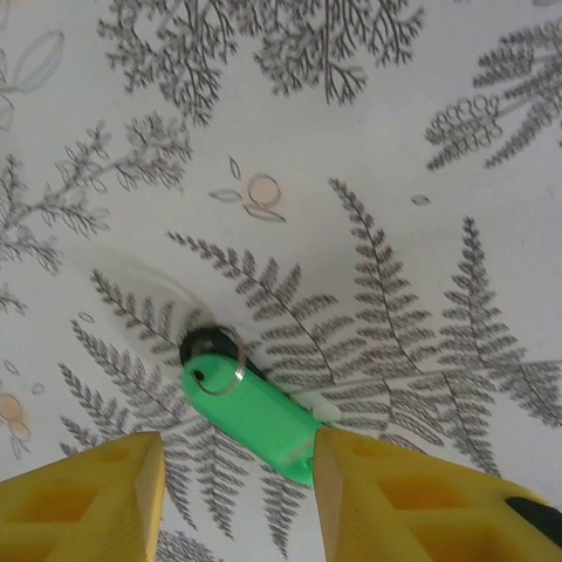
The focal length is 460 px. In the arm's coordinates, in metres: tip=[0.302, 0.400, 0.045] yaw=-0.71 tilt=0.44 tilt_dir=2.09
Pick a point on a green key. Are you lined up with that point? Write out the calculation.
Green key: at (254, 412)
Going straight down, the gripper lands at: (279, 395)
Gap right in the picture: about -0.005 m
Gap up in the picture: about -0.006 m
Picture right, in the arm's axes = (cos(yaw), sin(yaw)) = (cos(-0.71), sin(-0.71)) = (0.758, -0.652)
Picture up, in the arm's axes = (-sin(yaw), cos(yaw)) = (0.652, 0.758)
Move = gap right * picture right + gap up * picture up = -0.005 * (0.758, -0.652) + (-0.006) * (0.652, 0.758) = (-0.008, -0.001) m
Target = tip + move = (0.302, 0.400) + (-0.008, -0.001) = (0.294, 0.399) m
Length of the move = sqrt((-0.008)^2 + (-0.001)^2) = 0.008 m
Lined up (within 0.02 m)? 0.008 < 0.02, so yes
